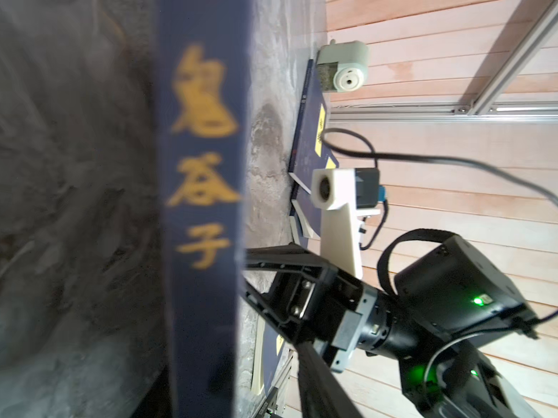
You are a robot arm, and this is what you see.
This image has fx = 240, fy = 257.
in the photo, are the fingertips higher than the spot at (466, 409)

yes

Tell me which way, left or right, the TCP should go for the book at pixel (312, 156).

right

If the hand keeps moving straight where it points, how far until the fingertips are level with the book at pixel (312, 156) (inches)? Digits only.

14.5

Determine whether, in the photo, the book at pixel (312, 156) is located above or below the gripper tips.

above

